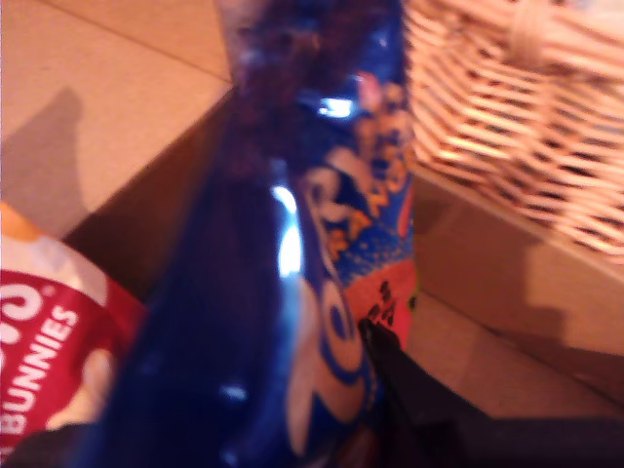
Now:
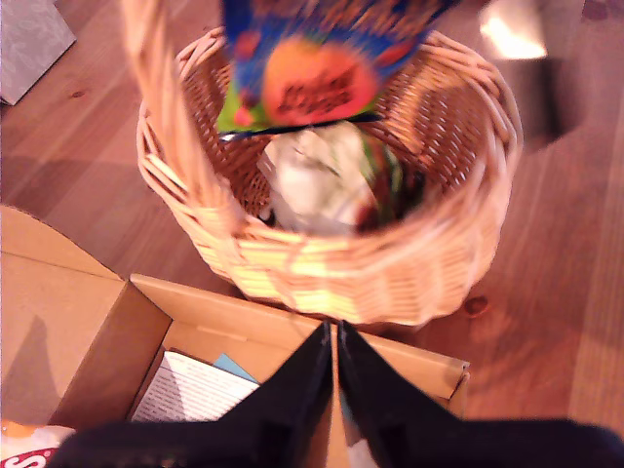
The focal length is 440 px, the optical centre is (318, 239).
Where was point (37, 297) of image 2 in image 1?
[76, 63]
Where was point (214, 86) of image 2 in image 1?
out of view
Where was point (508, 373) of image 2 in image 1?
out of view
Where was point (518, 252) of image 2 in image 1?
out of view
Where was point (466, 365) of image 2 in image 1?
out of view
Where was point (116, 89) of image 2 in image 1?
out of view
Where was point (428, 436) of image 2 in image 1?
on the gripper
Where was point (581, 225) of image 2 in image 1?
out of view
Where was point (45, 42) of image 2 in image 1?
out of view
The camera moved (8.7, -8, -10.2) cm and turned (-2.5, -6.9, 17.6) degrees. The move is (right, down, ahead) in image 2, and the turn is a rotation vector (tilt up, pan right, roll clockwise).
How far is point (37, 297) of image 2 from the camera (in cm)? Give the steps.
Match in image 1: (76, 63)
Lens distortion: small
With the camera's turn undone = (76, 63) rotated by (2.5, 6.9, -17.6) degrees = (96, 123)
Disparity in y = 123 − 297 = -174 px
Pixels from centre = 123 − 239 = -116 px
Depth = (focal length × move down − pixels from centre × move ahead) / disparity = (440 × (-8) − (-116) × (-10.2)) / (-174) = (-3520 − 1183.2) / (-174) = -4703.2 / (-174) = 27.0 cm
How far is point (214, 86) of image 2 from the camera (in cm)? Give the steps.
Match in image 1: out of view, so can't triangulate
Estimated depth ≈ 30.3 cm
